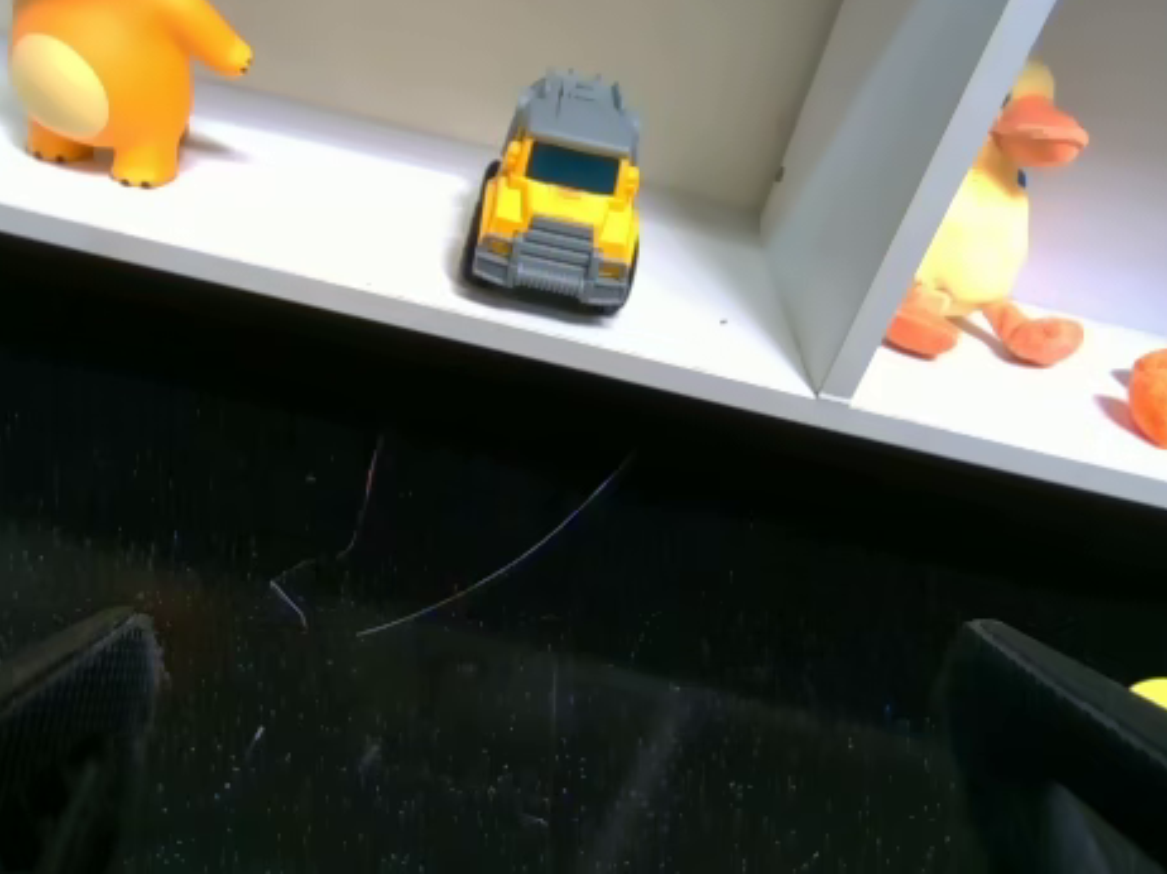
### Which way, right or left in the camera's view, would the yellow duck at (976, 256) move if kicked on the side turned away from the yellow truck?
left

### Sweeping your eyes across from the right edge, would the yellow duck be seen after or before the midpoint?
before

